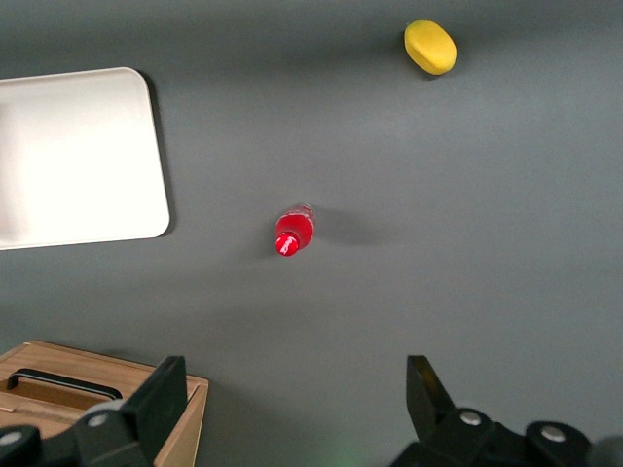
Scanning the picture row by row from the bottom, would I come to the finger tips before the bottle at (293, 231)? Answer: Yes
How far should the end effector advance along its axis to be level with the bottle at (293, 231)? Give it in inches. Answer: 12.3
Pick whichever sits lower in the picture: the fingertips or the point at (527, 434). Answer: The point at (527, 434)
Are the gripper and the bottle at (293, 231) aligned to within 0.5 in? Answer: No
